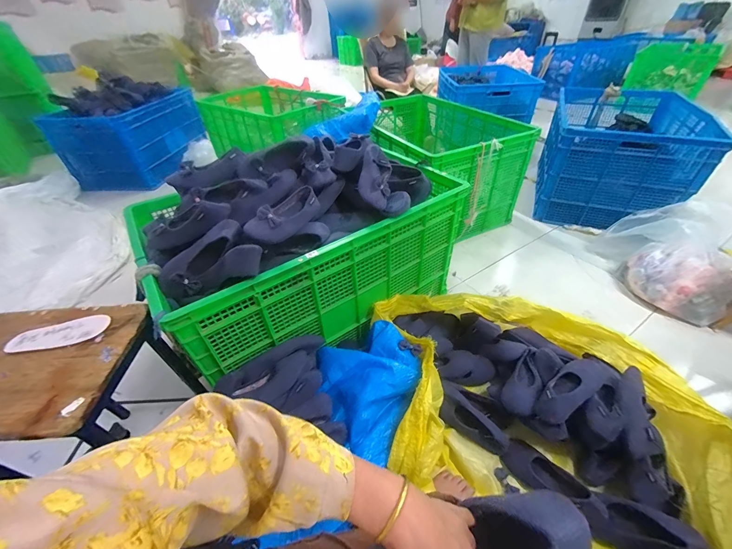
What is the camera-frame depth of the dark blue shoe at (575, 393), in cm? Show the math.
Opposite edges: (540, 419), (599, 360)
Physical size across the view ≈ 23.9 cm
Size in pixels = √((599 − 540)² + (419 − 360)²) = 83 px
Focal length ≈ 310 px
Distance = focal length × physical size / size in pixels = 310 × 23.9 / 83 = 89.3 cm
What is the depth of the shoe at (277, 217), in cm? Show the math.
Opposite edges: (247, 236), (319, 200)
Physical size across the view ≈ 22.0 cm
Size in pixels = √((319 − 247)² + (236 − 200)²) = 80 px
Distance = focal length × physical size / size in pixels = 310 × 22.0 / 80 = 85.2 cm
